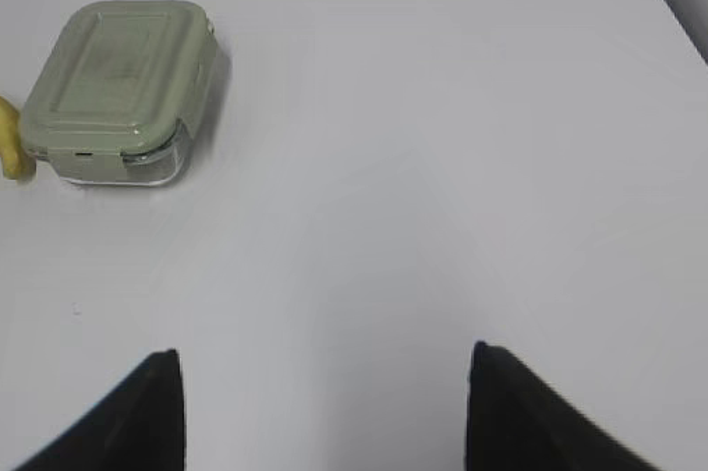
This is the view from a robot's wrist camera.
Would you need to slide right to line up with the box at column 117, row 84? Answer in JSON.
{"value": false}
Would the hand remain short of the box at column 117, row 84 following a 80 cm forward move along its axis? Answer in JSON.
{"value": false}
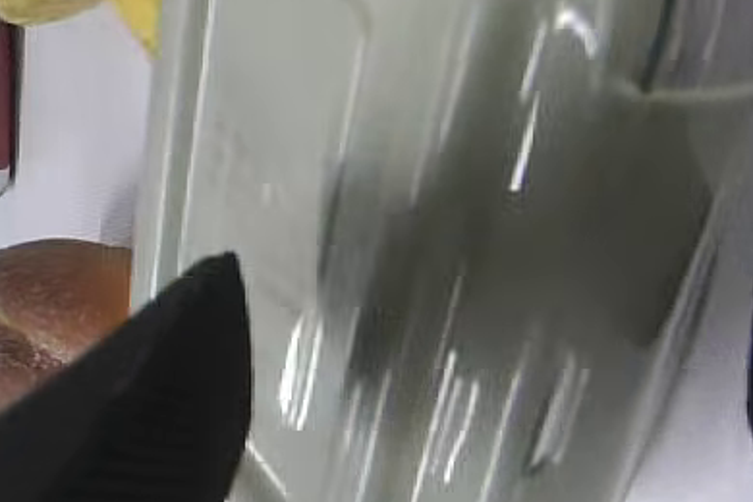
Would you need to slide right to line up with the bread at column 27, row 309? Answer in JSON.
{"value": false}
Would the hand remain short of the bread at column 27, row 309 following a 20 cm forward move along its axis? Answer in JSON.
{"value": false}
